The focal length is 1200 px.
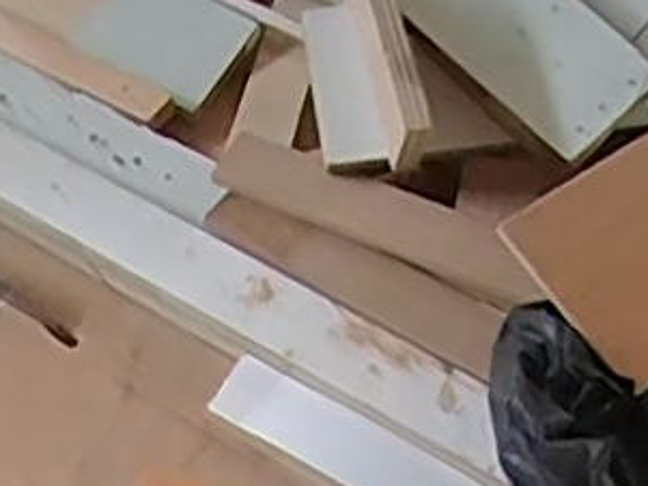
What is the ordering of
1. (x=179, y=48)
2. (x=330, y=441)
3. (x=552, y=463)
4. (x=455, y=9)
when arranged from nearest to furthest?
(x=552, y=463), (x=330, y=441), (x=455, y=9), (x=179, y=48)

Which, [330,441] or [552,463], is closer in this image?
[552,463]

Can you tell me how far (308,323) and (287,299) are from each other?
2.3cm

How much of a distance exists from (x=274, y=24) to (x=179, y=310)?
266 mm

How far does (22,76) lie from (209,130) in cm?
15.1

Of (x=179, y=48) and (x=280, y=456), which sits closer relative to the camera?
(x=280, y=456)

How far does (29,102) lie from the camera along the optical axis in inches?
35.41

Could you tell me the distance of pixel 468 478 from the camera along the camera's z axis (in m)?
0.726

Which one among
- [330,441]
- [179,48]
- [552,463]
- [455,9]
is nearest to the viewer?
[552,463]

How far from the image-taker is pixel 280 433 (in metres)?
0.749

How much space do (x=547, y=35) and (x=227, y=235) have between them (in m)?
0.260

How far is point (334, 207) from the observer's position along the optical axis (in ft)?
2.674

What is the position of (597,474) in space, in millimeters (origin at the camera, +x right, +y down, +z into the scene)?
(154, 130, 687)

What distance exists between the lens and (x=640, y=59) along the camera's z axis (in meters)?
0.821

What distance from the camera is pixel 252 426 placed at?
0.755 metres

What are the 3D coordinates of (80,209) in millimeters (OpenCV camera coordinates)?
(-167, -23, 823)

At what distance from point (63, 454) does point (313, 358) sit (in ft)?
0.556

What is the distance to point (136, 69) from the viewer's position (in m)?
0.924

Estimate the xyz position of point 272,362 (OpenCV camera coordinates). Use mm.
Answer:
(-33, 76, 768)

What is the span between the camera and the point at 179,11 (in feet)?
3.107

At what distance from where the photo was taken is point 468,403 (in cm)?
74.7

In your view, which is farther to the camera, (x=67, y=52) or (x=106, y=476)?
(x=67, y=52)

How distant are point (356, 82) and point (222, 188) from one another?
12.0cm
